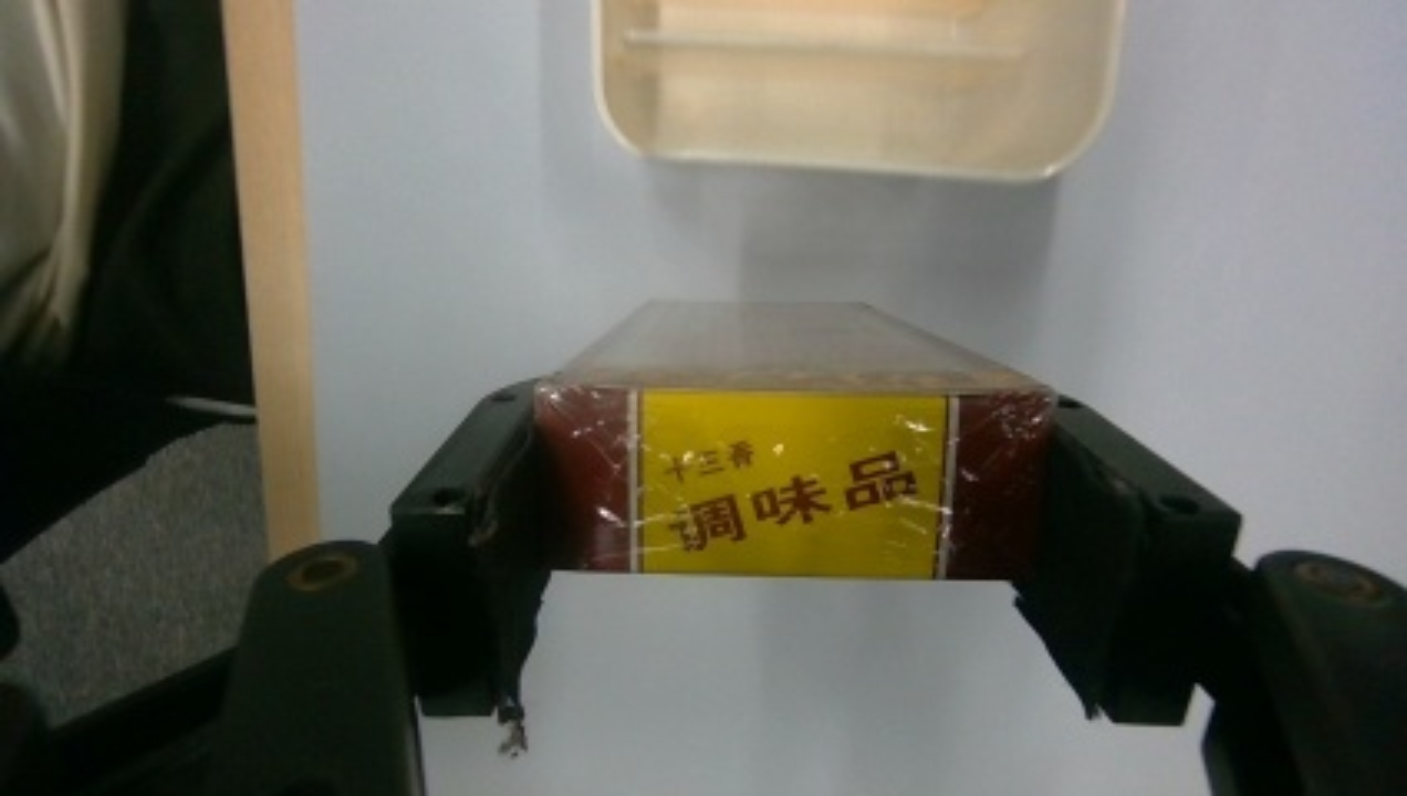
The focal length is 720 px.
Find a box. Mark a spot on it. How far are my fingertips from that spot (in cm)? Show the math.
Where the fingertips would meet: pixel (759, 439), depth ≈ 11.2 cm
Box: pixel (784, 439), depth ≈ 7.2 cm
Forward = object depth - fingertip depth = 7.2 - 11.2 = -4.0 cm
Right of the fingertips ≈ -0.1 cm
Down from the fingertips ≈ -0.2 cm
Straight-line distance = √(forward² + right² + down²) = √((-4.0)² + (-0.1)² + (-0.2)²) = 4.0 cm
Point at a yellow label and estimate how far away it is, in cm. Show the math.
Position in the image: (788, 482)
Edge pixels: (637, 481), (939, 487)
Size in pixels = √((939 - 637)² + (487 - 481)²) = 302 px
True size ≈ 3.1 cm
Distance from the camera = focal length × true size / size in pixels = 720 × 3.1 / 302 = 7.4 cm
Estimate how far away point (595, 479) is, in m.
0.07
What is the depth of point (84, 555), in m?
1.00
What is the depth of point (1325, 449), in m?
0.31
